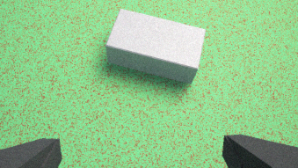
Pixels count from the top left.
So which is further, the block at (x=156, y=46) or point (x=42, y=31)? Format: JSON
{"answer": "point (x=42, y=31)"}
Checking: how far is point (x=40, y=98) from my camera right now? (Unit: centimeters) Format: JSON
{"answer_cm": 25.6}
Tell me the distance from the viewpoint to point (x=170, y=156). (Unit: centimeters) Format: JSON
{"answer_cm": 24.3}
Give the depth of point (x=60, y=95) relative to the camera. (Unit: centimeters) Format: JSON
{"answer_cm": 25.8}
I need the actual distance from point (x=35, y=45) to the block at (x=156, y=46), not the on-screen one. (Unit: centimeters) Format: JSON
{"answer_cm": 12.7}
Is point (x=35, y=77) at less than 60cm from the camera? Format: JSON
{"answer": true}
